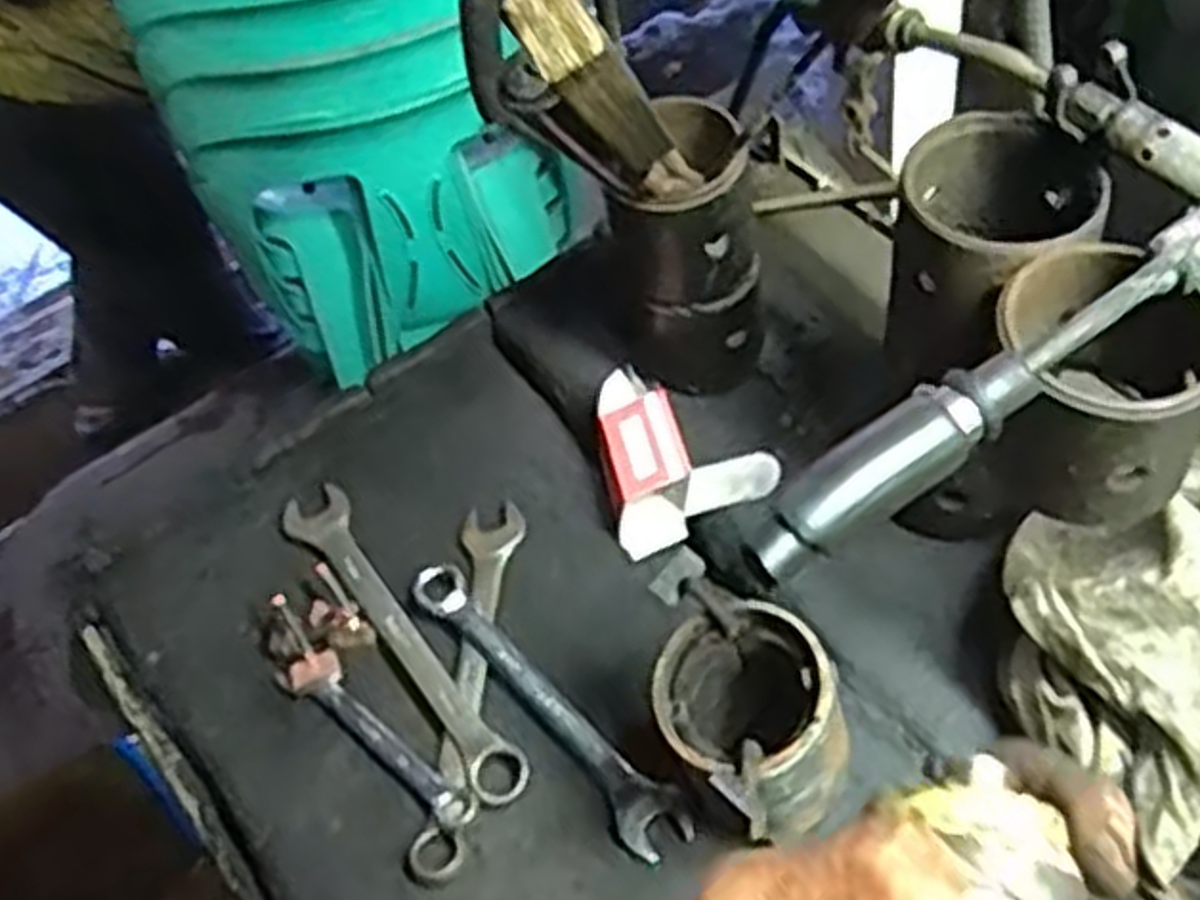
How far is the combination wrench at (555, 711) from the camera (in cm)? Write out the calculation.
Opposite edges: (418, 572), (661, 858)
Physical span parallel to the image plane ≈ 19.2 cm
Span in the image = √((661 − 418)² + (858 − 572)²) = 375 px
Focal length ≈ 1230 px
Depth = focal length × physical span ÷ span in the image = 1230 × 19.2 ÷ 375 = 63.0 cm
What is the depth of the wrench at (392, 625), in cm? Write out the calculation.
Opposite edges: (297, 502), (515, 802)
Physical span parallel to the image plane ≈ 19.9 cm
Span in the image = √((515 − 297)² + (802 − 502)²) = 371 px
Depth = focal length × physical span ÷ span in the image = 1230 × 19.9 ÷ 371 = 66.0 cm
